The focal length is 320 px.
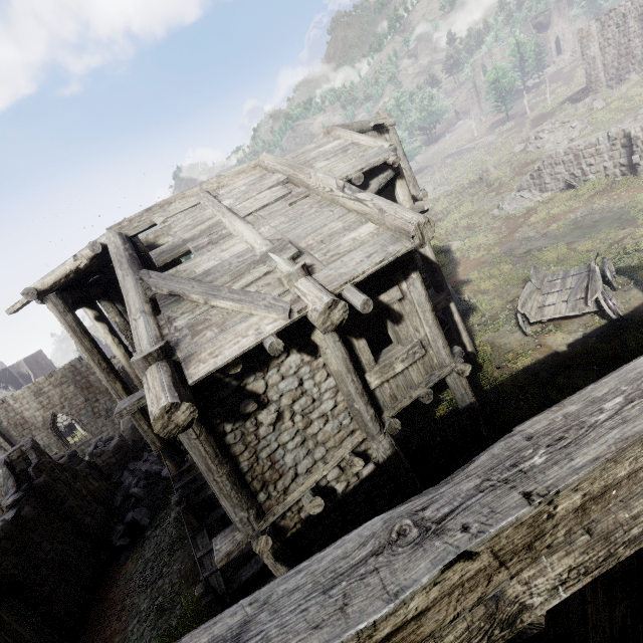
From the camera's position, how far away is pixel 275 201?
766 cm

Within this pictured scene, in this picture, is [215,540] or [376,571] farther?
[215,540]

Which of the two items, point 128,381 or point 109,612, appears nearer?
point 109,612

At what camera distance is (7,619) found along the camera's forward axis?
359 inches

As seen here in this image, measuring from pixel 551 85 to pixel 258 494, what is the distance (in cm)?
7858

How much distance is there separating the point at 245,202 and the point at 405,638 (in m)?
7.99

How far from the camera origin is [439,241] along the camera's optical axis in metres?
25.4

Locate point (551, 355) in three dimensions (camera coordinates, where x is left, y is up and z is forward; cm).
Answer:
(-676, -99, 947)

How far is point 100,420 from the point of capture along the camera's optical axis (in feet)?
86.4

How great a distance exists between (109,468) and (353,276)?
2000cm

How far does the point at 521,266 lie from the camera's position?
15.1 meters

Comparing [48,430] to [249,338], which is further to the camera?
[48,430]

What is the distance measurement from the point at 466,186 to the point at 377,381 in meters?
31.7

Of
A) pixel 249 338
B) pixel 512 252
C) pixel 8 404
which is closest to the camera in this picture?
pixel 249 338

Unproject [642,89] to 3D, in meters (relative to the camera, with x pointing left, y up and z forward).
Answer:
(-24.82, 17.91, 24.86)

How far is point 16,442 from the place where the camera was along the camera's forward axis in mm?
24594

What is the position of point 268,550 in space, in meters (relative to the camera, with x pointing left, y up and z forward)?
(0.89, -3.85, 5.42)

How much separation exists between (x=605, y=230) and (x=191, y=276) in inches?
658

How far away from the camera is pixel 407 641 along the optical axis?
146cm

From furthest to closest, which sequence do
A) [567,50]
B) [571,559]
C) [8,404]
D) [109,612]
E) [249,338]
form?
[567,50]
[8,404]
[109,612]
[249,338]
[571,559]

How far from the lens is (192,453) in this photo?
16.2 ft

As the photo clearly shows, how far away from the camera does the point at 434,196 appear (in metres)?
35.8

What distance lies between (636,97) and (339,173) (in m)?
32.1
